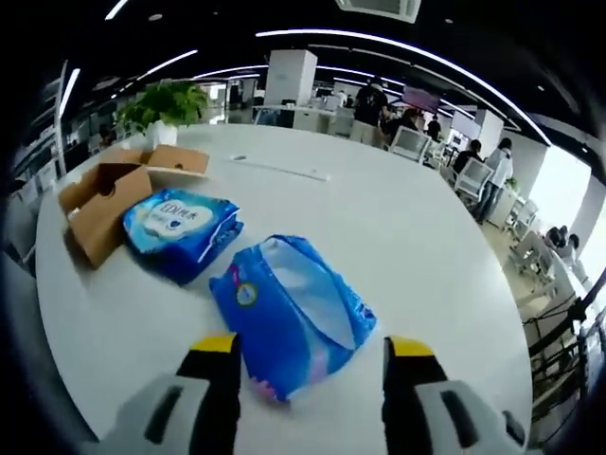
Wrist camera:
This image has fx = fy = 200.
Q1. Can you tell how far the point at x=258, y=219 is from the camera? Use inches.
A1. Maybe 11.2 inches.

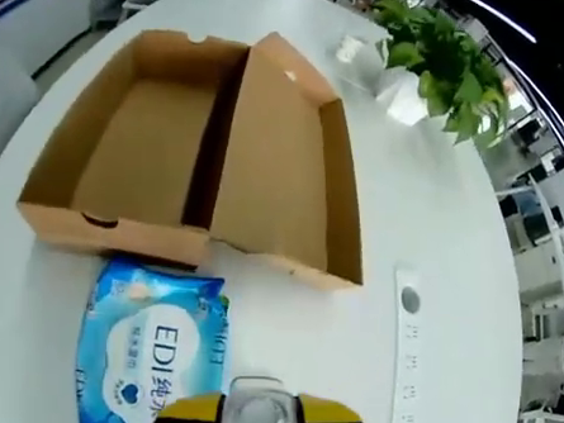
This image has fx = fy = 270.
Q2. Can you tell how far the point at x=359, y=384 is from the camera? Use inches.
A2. Maybe 9.6 inches.

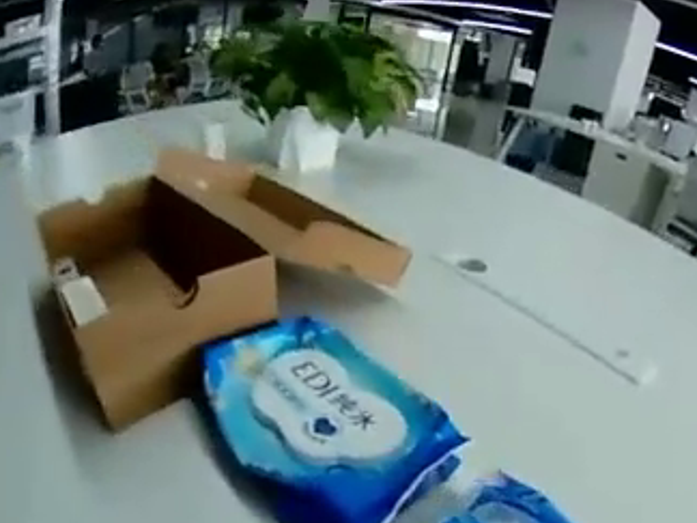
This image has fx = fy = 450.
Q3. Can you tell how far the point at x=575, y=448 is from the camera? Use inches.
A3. Maybe 11.4 inches.

